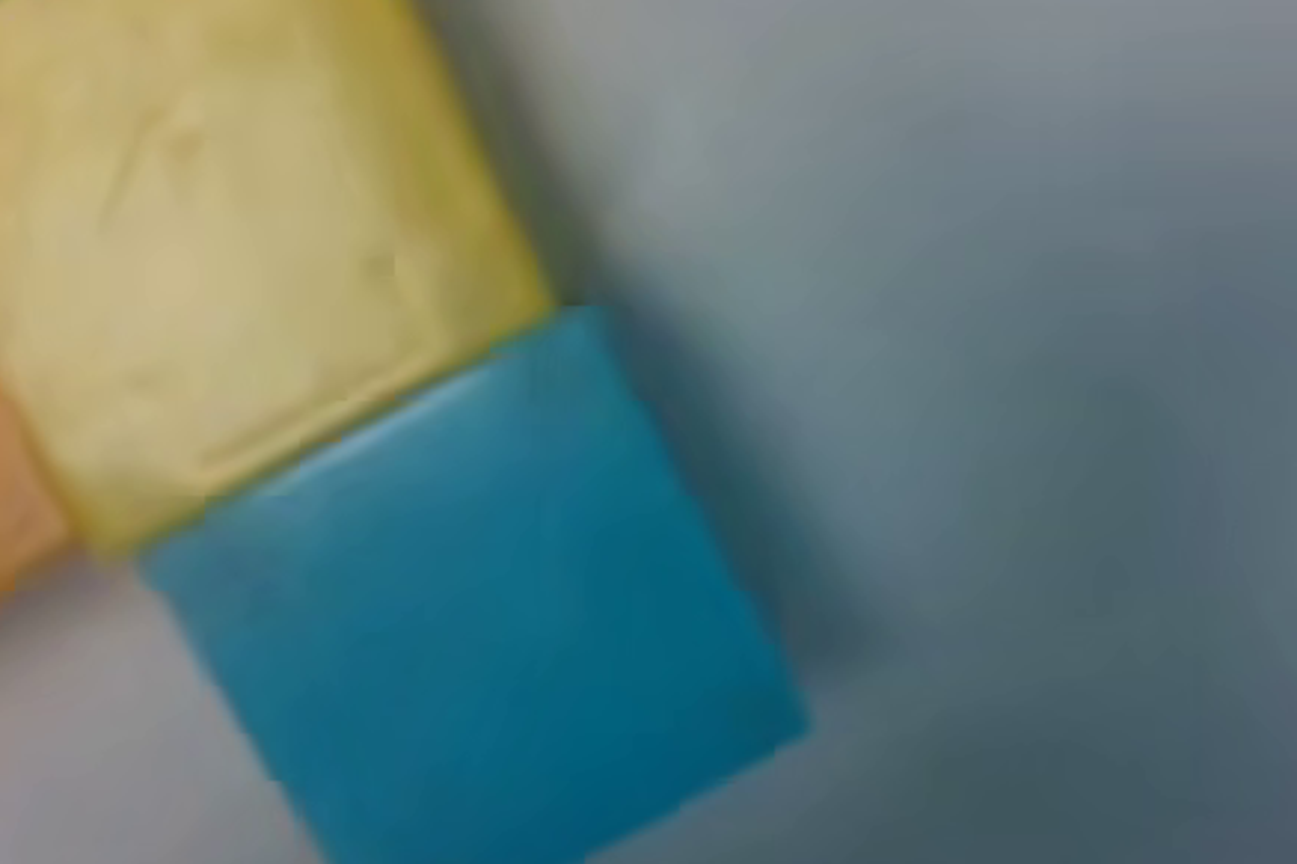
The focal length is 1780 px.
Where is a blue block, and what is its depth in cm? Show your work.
Position in the image: (473, 624)
Endpoints: (264, 762), (699, 512)
Span in the image = √((699 − 264)² + (762 − 512)²) = 502 px
Real span ≈ 4.0 cm
Distance from the camera = focal length × real span ÷ span in the image = 1780 × 4.0 ÷ 502 = 14.2 cm
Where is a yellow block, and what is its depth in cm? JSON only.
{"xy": [191, 173], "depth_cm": 13.6}
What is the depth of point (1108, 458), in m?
0.187
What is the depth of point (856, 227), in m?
0.180
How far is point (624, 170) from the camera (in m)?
0.176
